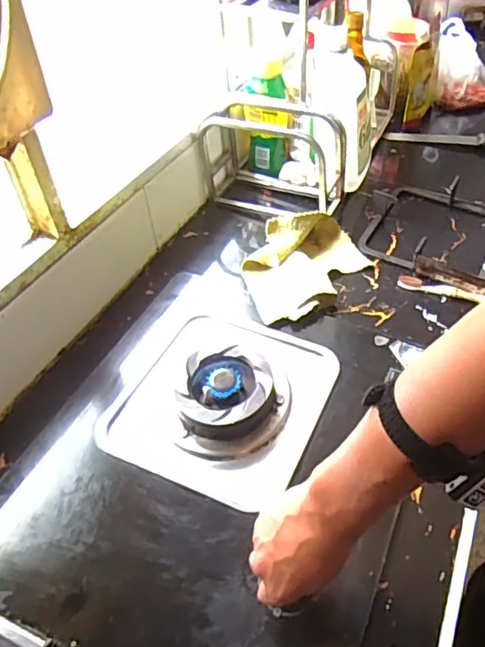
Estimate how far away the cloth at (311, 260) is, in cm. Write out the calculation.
Edge pixels: (258, 315), (347, 234)
Real size ≈ 17.9 cm
Size in the image = √((347 - 258)² + (315 - 234)²) = 120 px
Focal length ≈ 550 px
Distance from the camera = focal length × real size / size in the image = 550 × 17.9 / 120 = 82.0 cm
